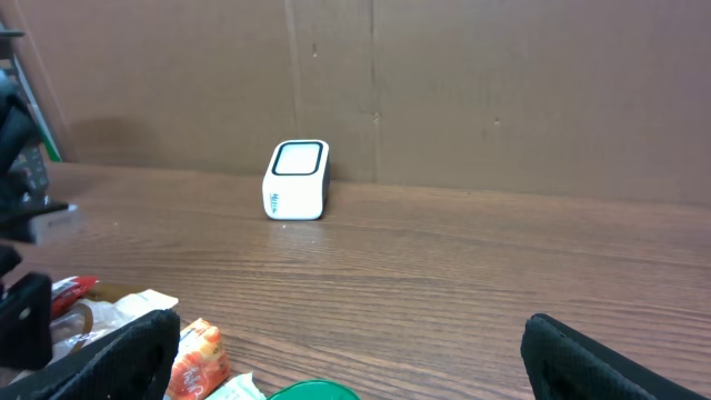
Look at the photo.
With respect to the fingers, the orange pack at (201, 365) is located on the left.
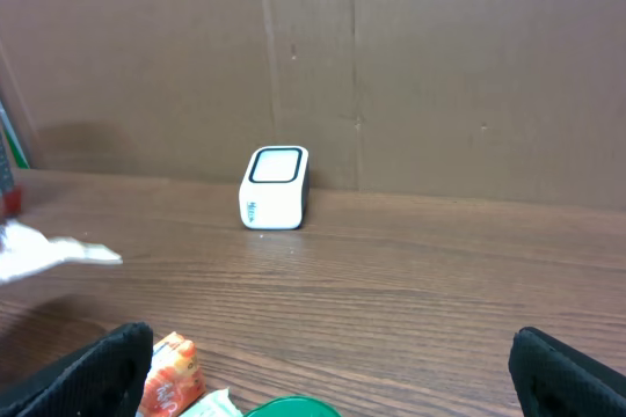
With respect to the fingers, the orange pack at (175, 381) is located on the left.
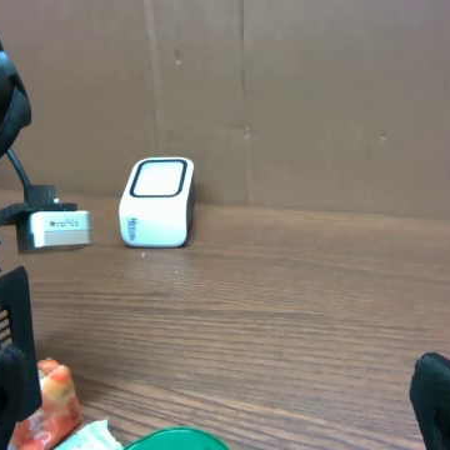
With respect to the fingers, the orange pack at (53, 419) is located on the left.
